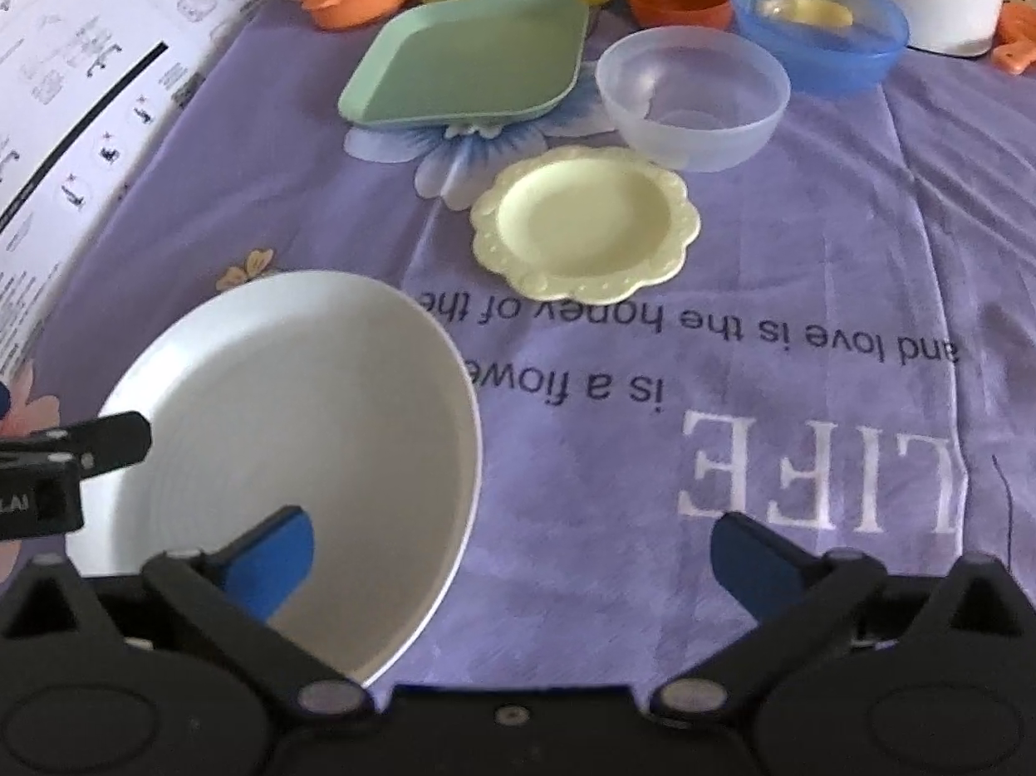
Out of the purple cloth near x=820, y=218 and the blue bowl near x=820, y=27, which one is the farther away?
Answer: The blue bowl is more distant.
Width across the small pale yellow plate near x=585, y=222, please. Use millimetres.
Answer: Around 102 mm, I'd say.
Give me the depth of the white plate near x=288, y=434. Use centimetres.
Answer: The white plate near x=288, y=434 sits about 23.0 cm away.
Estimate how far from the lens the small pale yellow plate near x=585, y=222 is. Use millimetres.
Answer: 269 mm.
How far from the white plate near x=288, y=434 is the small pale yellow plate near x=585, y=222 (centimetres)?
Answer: About 15.6 cm, straight-line.
